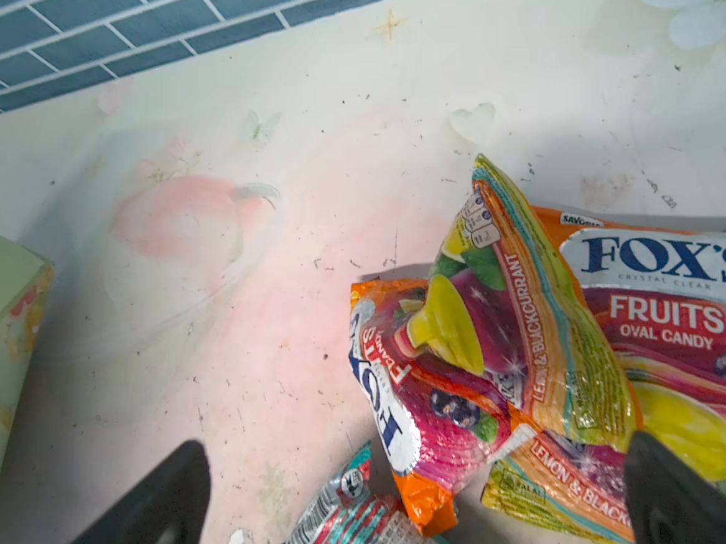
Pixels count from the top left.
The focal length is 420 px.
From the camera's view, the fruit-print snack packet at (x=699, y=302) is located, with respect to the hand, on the right.
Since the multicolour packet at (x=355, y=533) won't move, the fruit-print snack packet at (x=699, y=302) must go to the left in the image to meet it.
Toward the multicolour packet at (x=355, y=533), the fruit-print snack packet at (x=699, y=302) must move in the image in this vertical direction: down.
